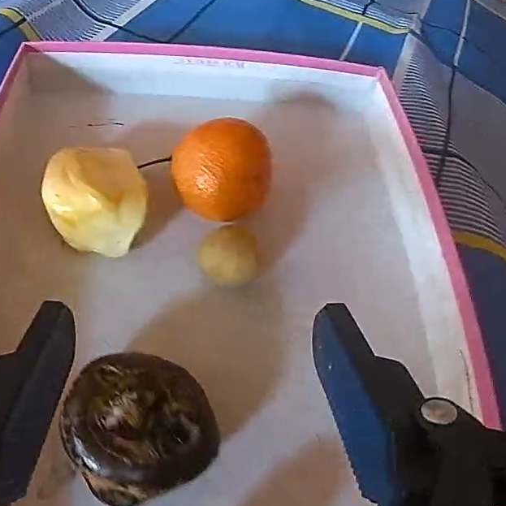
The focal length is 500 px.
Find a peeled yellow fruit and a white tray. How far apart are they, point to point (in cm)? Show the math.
Peeled yellow fruit: at (94, 190), depth ≈ 17.7 cm
White tray: at (351, 223), depth ≈ 21.4 cm
Offset across the image ≈ 10.7 cm
Depth offset = 21.4 − 17.7 = 3.7 cm
Distance = √(offset across the image² + depth offset²) = √(10.7² + 3.7²) = 11.3 cm
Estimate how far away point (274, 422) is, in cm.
15.7
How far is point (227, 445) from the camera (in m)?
0.15
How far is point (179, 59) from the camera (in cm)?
24.1
